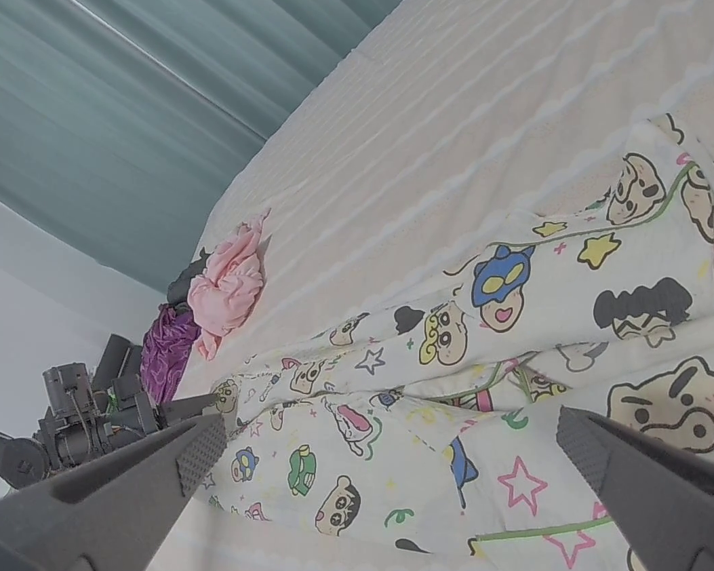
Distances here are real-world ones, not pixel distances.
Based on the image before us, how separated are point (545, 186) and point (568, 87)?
110 millimetres

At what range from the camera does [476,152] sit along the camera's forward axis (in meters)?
0.31

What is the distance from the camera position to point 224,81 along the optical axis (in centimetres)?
143.9

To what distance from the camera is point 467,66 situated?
0.40m

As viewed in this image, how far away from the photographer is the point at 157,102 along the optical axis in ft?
4.88

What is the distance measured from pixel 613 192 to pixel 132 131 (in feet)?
6.89

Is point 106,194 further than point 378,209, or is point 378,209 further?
point 106,194

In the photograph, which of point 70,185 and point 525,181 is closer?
point 525,181

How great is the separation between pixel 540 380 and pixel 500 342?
0.03 meters

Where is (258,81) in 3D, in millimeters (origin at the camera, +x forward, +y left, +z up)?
(1451, 475, 937)

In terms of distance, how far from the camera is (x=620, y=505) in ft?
0.20

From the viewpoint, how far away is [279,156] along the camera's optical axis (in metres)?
1.04

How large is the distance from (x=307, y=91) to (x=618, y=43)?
152.8cm

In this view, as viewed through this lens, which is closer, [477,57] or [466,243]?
[466,243]

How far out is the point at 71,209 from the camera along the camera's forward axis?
1.92 metres

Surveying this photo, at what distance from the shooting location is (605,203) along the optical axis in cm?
18.4

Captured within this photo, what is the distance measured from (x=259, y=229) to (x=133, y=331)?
216.8cm

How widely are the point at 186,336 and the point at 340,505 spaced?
0.68 meters

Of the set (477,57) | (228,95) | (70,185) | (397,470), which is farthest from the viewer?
(70,185)

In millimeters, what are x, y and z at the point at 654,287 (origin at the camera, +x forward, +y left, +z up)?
(119, -126, -4)

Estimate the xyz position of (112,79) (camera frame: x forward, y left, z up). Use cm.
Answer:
(136.2, 124.0, 97.5)

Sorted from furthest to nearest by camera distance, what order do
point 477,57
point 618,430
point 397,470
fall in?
1. point 477,57
2. point 397,470
3. point 618,430

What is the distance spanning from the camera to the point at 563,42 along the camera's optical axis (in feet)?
0.89
